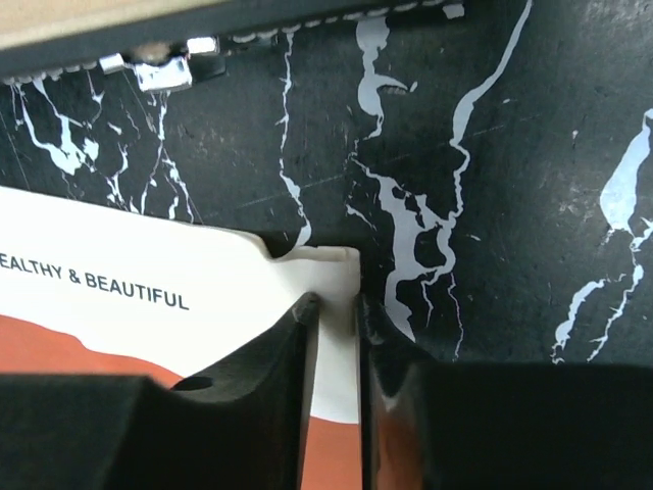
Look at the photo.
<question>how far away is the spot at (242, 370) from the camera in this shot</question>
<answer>81 mm.</answer>
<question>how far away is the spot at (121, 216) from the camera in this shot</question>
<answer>172 mm.</answer>
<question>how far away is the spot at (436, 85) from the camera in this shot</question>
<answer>112 mm.</answer>
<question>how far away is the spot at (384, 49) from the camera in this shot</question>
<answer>113 mm.</answer>
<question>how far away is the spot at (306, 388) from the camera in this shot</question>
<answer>111 mm.</answer>
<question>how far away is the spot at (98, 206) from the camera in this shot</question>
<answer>174 mm.</answer>
